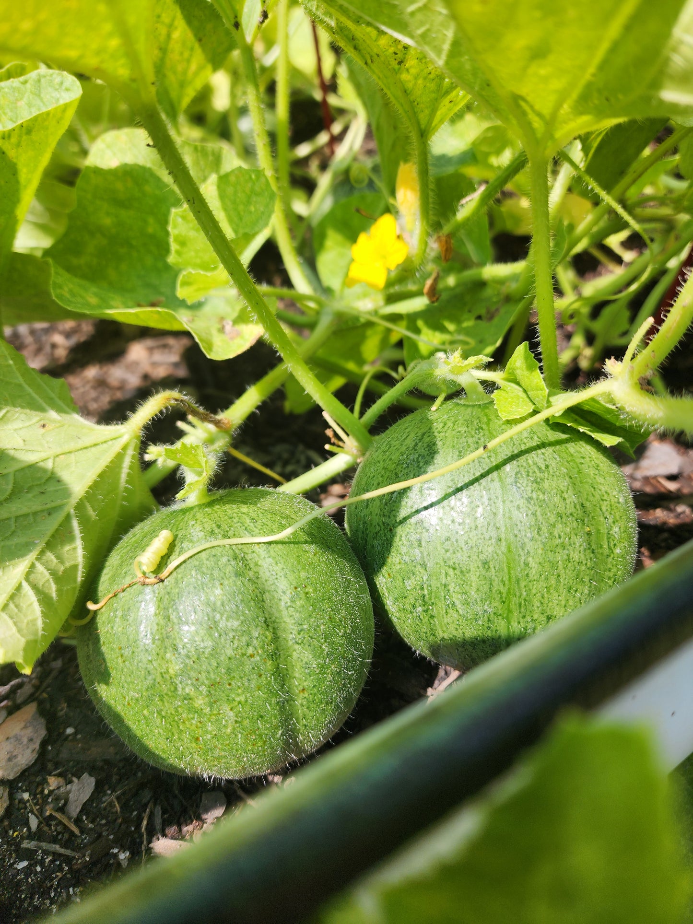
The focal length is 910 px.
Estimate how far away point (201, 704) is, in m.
0.307
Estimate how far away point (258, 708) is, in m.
0.309
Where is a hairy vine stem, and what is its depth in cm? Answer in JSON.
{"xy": [244, 275], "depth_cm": 32.1}
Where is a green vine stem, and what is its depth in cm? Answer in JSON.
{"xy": [381, 491], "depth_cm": 33.1}
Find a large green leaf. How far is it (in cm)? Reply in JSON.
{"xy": [129, 251], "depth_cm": 43.8}
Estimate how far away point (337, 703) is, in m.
0.325
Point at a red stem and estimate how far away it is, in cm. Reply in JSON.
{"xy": [323, 95], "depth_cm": 50.2}
